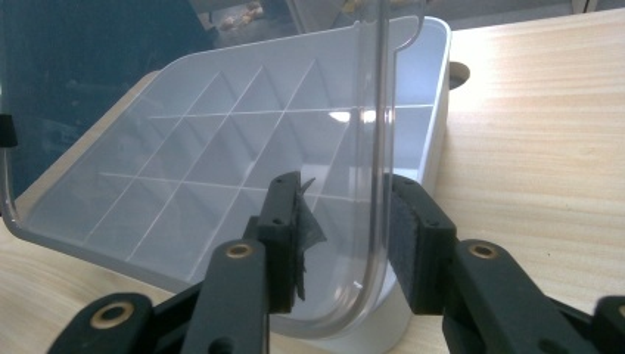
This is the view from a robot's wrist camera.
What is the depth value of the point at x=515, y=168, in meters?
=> about 0.23 meters
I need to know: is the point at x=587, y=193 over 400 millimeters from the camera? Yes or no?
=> no
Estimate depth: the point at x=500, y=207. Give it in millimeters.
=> about 218 millimeters
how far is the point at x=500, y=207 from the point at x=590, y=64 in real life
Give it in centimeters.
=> about 16 centimeters
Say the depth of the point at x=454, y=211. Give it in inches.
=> about 9 inches
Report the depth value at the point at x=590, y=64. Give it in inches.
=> about 11 inches
